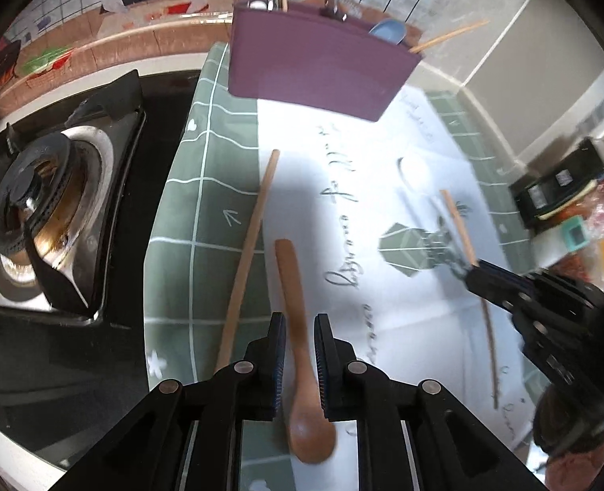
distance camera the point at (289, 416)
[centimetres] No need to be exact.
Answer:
~12 centimeters
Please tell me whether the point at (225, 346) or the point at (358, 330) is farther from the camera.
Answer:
the point at (358, 330)
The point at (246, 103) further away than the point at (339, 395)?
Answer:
yep
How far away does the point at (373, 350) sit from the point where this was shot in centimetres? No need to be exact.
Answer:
~15 centimeters
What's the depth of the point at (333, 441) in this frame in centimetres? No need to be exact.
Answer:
~12 centimeters
